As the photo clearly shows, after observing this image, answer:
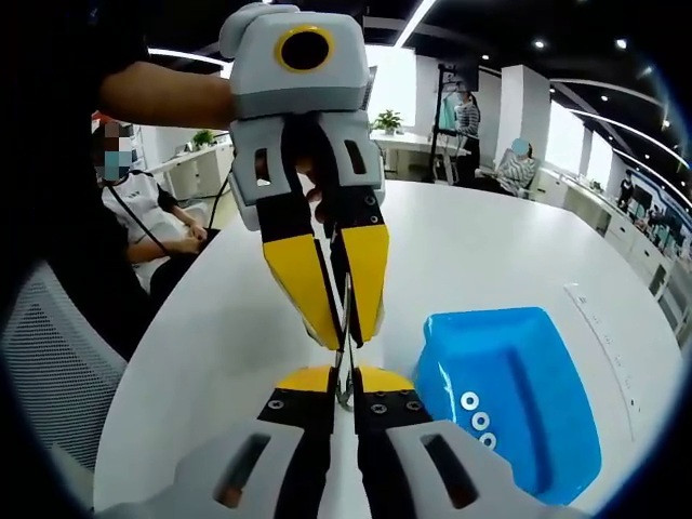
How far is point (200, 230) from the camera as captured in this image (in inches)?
29.15

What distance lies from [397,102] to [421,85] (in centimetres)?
59.0

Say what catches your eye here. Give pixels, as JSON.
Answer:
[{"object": "tweezers", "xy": [344, 362]}]

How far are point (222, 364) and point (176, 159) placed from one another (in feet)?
10.259

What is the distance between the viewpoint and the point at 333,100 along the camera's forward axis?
10.4 centimetres

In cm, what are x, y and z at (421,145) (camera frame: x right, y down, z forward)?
(66.6, -106.6, 177.6)

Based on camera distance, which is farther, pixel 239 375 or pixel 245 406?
pixel 239 375

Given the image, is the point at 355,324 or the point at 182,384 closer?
the point at 355,324

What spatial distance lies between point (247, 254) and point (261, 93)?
0.803ft

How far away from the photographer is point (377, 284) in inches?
3.69

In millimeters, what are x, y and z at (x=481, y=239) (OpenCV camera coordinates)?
(233, -43, 345)

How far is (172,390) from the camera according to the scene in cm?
13.2

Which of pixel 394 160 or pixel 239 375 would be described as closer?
pixel 239 375

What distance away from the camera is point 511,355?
0.161m

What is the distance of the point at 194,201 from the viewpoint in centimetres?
273.0

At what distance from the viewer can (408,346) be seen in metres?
0.187

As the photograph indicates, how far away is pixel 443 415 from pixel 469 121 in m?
2.196

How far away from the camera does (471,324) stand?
0.150 meters
